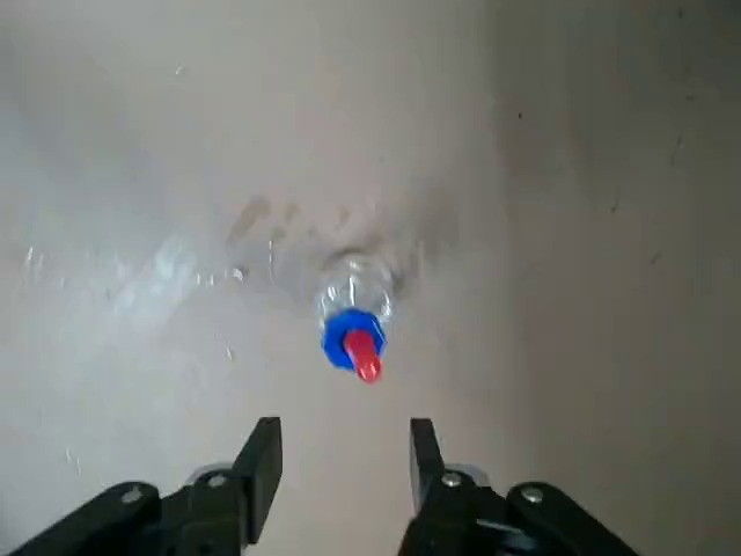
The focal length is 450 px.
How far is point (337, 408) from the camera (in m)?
0.386
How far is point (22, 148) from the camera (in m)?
0.324
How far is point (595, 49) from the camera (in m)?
0.306
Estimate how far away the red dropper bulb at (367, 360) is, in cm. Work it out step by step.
Real span ≈ 3.1 cm
Edges: (352, 330), (377, 380)
Span in pixels = √((377 − 352)² + (380 − 330)²) = 56 px
Distance = focal length × real span ÷ span in pixels = 450 × 3.1 ÷ 56 = 24.9 cm
